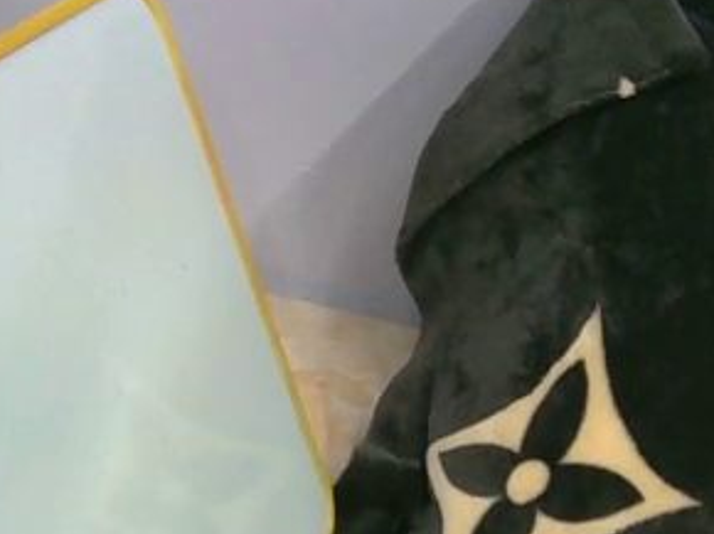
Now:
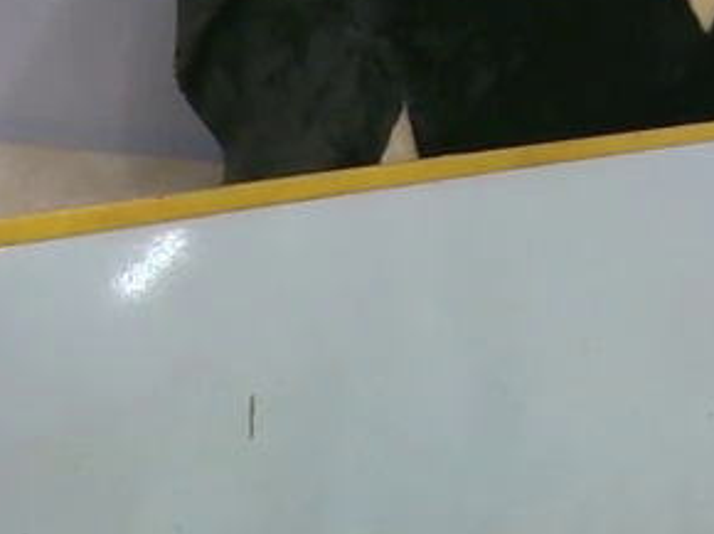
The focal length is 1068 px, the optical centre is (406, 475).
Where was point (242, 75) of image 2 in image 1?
[455, 258]
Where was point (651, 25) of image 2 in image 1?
out of view
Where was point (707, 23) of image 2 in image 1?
out of view
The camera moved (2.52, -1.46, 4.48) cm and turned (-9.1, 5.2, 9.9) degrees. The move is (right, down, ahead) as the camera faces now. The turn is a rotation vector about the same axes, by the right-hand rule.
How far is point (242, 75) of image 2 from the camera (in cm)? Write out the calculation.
Match in image 1: (455, 258)
Lens distortion: small
Corrected for the turn = (455, 258) rotated by (9.1, -5.2, -9.9) degrees = (303, 77)
Parallax in x = 303 - 242 = 61 px
Pixels from centre = 303 - 406 = -103 px
Depth = (focal length · move right - pixels from centre · move ahead) / parallax = (1068 · 2.52 - (-103) · 4.48) / 61 = (2691.36 - (-461.44)) / 61 = 3152.8 / 61 = 51.7 cm
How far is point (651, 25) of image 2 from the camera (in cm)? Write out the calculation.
Match in image 1: out of view, so can't triangulate
Depth by eye ≈ 46.7 cm
